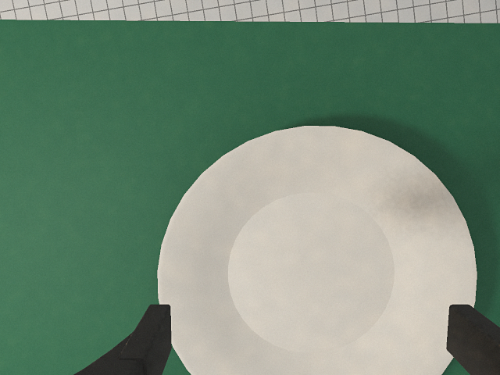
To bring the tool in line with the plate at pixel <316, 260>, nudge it right.
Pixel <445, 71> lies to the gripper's right.
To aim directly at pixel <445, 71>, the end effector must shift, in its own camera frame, up.
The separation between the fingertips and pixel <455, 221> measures 0.14 m.
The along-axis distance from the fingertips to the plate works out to 0.12 m.
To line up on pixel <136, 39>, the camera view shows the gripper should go up.
